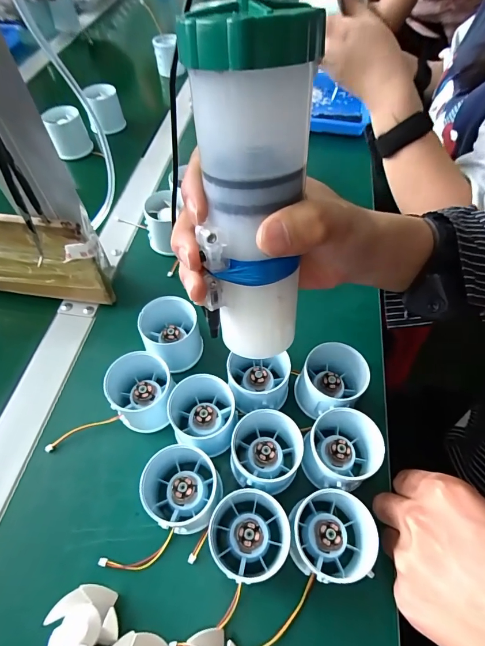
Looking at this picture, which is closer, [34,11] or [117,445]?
[117,445]

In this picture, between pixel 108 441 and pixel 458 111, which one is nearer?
pixel 108 441

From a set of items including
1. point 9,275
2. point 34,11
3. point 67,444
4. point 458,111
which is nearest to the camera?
point 67,444

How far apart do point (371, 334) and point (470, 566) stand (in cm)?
20.8

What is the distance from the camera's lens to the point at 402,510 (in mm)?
228

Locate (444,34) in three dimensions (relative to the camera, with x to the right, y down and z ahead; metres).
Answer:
(0.667, -0.949, 1.165)

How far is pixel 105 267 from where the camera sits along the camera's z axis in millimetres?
405

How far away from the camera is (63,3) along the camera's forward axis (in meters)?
0.804

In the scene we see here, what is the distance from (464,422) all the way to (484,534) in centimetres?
30.1

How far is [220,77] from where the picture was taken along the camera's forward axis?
13.5cm

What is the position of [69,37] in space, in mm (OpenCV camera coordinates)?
(-422, -699, 865)

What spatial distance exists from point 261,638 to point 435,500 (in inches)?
5.73

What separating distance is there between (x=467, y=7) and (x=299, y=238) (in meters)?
1.512

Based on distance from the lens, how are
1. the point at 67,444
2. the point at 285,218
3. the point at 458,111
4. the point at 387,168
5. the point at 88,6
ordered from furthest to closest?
1. the point at 88,6
2. the point at 458,111
3. the point at 387,168
4. the point at 67,444
5. the point at 285,218

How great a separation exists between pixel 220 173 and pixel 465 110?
18.28 inches

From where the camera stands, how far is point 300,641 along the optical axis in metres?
0.234

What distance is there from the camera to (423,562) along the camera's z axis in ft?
0.666

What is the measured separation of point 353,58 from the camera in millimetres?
381

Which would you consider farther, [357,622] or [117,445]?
[117,445]

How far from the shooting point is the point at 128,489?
28.6 centimetres

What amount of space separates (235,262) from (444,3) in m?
1.450

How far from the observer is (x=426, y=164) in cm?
40.8

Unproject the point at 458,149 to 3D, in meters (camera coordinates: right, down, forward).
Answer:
(0.293, -0.235, 0.480)
